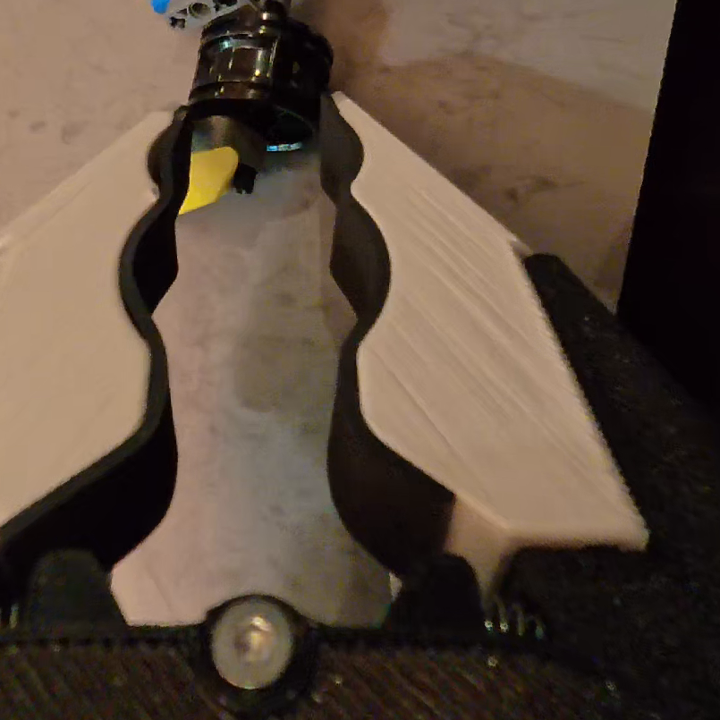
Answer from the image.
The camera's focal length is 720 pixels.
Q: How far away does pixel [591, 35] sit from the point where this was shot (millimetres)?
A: Somewhere near 160 mm.
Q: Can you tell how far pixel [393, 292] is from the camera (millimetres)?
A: Close to 91 mm.
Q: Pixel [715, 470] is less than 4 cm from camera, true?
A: Nope
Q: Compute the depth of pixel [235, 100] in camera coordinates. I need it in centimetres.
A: About 13.3 cm from the camera.
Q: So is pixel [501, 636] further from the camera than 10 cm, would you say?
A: Nope
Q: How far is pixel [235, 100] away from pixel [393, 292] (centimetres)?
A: About 6.6 cm apart.
